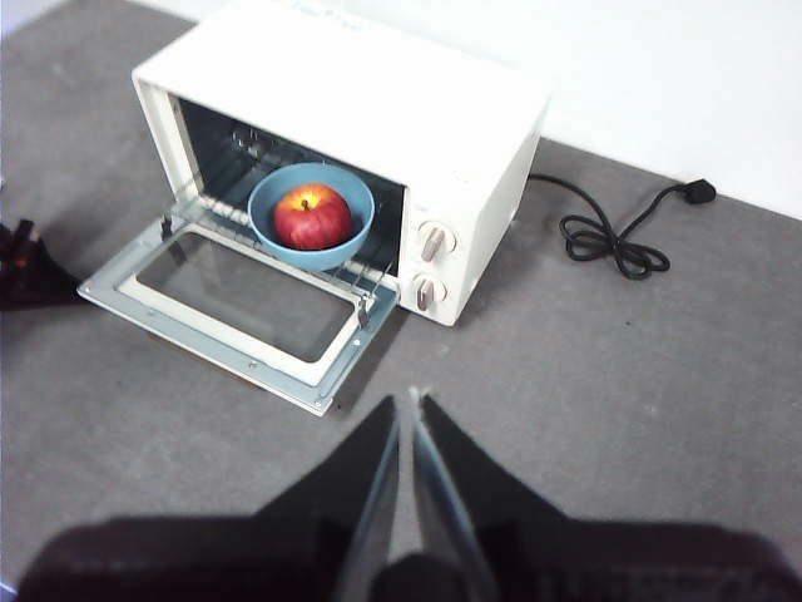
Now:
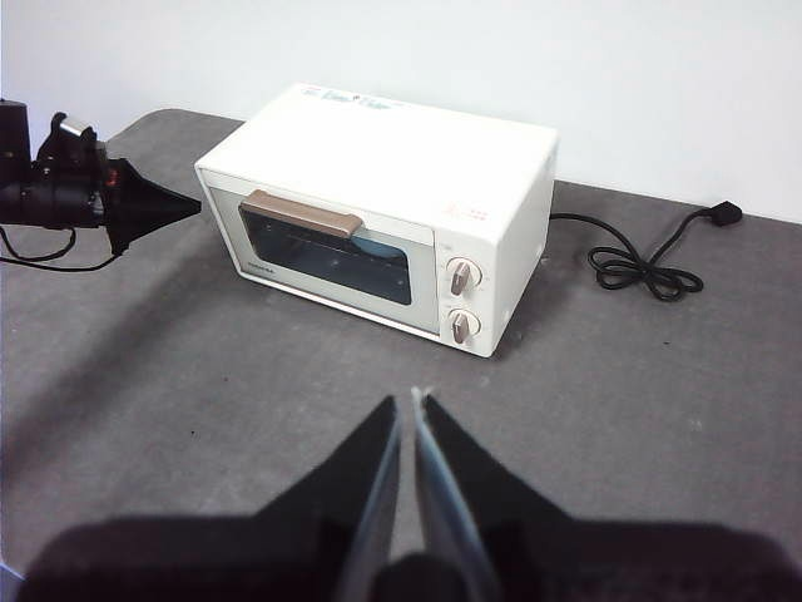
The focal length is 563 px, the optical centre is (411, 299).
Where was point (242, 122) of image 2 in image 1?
[193, 23]
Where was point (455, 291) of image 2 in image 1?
[425, 257]
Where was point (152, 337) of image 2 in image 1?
[74, 269]
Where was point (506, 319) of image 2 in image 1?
[472, 287]
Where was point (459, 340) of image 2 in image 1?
[422, 307]
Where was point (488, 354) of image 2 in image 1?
[450, 323]
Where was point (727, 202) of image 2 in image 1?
[703, 180]
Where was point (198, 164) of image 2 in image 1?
[137, 75]
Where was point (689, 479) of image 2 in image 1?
[639, 466]
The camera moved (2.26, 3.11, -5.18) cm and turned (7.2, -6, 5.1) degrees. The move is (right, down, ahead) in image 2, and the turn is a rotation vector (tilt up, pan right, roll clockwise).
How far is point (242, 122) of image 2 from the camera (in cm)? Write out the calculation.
Match in image 1: (193, 23)
Lens distortion: small
Corrected for the turn = (193, 23) rotated by (-7.2, 6, -5.1) degrees = (249, 130)
Disparity in y = 130 - 122 = 8 px, too small to triangulate
Estimated depth ≈ 109.8 cm
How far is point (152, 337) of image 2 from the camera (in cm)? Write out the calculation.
Match in image 1: (74, 269)
Lens distortion: small
Corrected for the turn = (74, 269) rotated by (-7.2, 6, -5.1) degrees = (150, 366)
Disparity in y = 366 - 337 = 29 px
Pixels from centre = 366 - 299 = 67 px
Depth = (focal length × move down - pixels from centre × move ahead) / disparity = (563 × 3.11 - 67 × (-5.18)) / 29 = (1750.93 - (-347.06)) / 29 = 2097.99 / 29 = 72.3 cm
